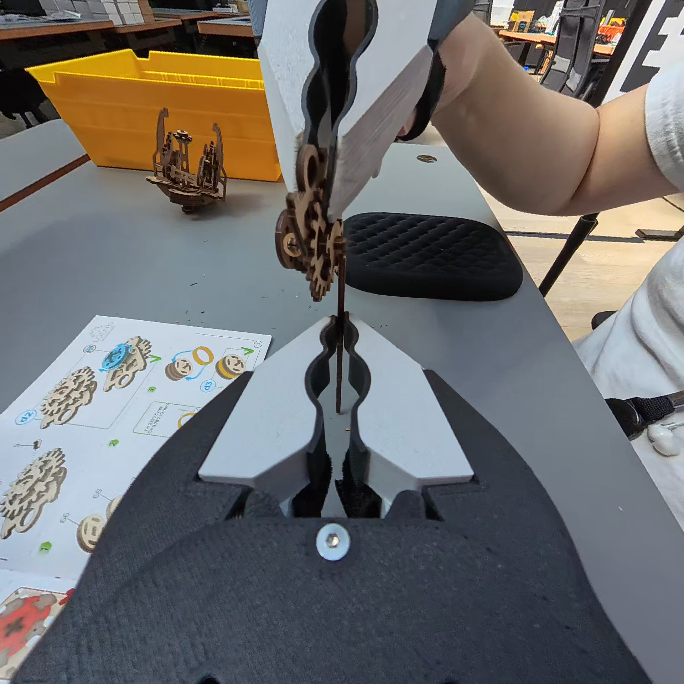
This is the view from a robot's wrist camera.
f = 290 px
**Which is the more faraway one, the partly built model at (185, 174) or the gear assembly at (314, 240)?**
partly built model

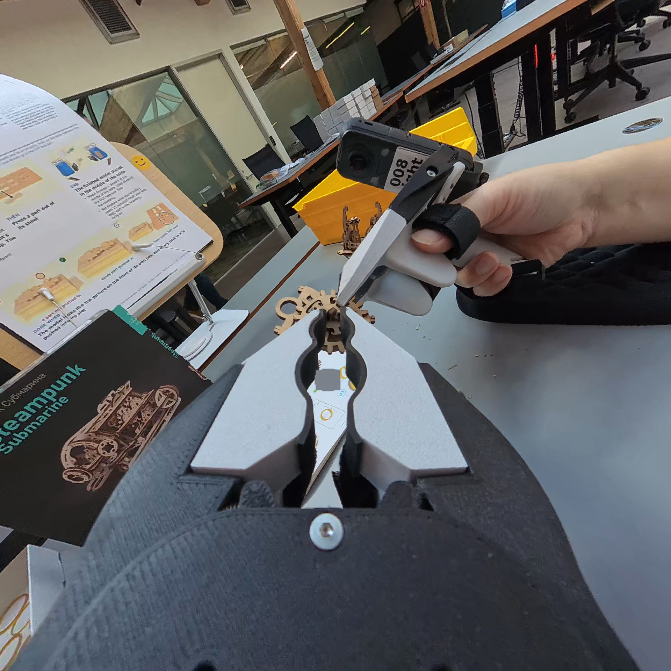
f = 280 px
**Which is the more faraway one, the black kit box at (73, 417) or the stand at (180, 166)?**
stand

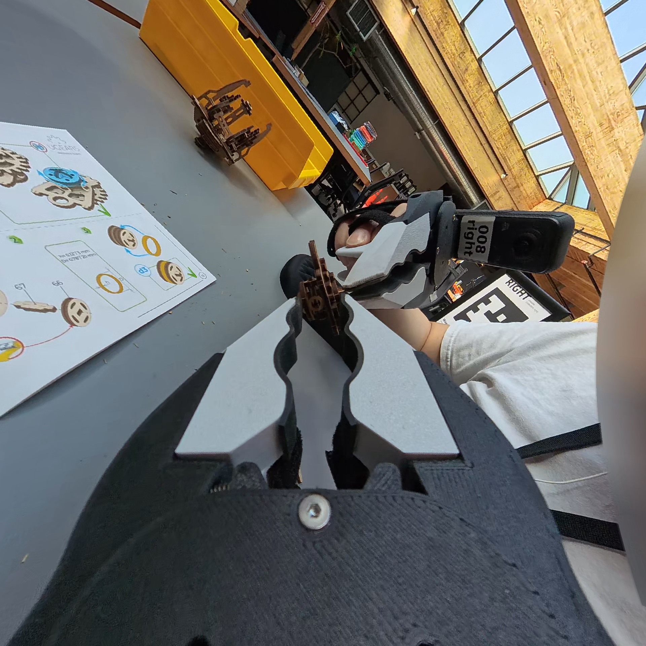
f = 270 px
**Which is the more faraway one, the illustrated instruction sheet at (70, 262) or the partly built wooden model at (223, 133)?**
partly built wooden model

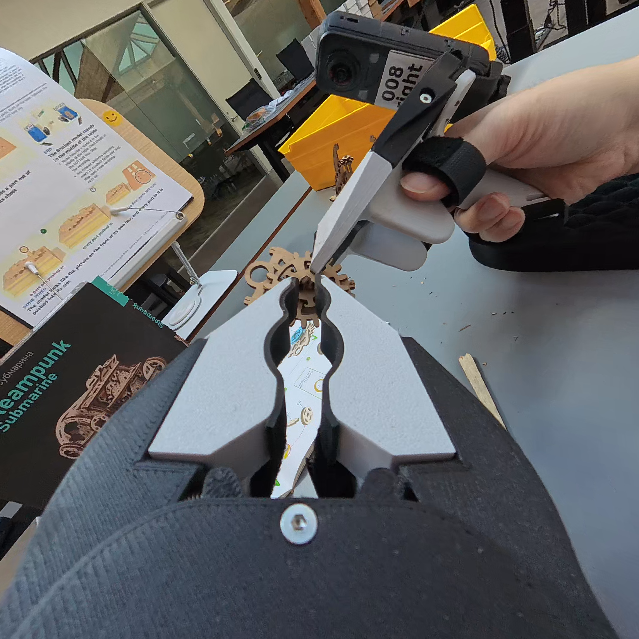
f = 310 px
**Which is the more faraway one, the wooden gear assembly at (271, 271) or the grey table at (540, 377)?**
grey table

